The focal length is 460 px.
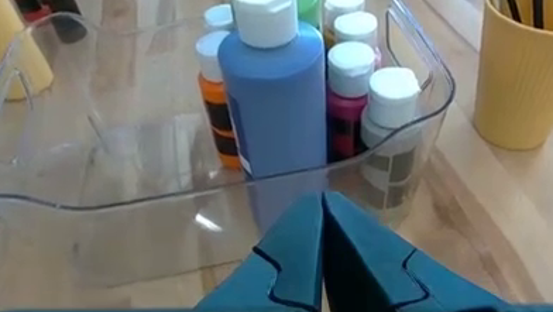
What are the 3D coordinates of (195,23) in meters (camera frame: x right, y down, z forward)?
(-0.088, -0.145, 0.498)

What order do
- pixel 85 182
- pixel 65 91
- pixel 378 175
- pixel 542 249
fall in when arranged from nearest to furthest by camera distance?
pixel 378 175
pixel 542 249
pixel 85 182
pixel 65 91

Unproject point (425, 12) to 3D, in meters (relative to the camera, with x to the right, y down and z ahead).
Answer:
(0.156, -0.150, 0.470)

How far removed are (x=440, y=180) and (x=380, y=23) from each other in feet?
0.384

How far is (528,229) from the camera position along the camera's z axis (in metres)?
0.288

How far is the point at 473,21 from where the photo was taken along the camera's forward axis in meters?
0.449

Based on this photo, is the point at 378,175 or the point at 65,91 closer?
the point at 378,175

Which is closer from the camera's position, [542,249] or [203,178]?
[542,249]

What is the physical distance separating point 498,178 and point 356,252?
28.0 cm

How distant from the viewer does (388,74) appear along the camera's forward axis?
24.4cm

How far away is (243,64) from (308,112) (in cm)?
3.9

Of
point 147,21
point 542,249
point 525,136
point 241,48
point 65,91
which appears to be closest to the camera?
point 241,48

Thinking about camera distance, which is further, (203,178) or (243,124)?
(203,178)

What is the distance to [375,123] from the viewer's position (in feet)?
0.815

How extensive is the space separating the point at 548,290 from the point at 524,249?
0.027 meters

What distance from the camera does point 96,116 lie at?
407 mm

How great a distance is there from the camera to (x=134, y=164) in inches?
14.29

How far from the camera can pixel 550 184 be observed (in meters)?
0.308

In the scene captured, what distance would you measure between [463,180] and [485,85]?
68mm

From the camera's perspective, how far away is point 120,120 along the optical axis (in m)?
0.400

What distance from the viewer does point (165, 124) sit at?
0.391m

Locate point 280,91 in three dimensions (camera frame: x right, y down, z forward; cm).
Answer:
(0.2, -2.9, 20.2)

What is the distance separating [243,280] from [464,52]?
409mm
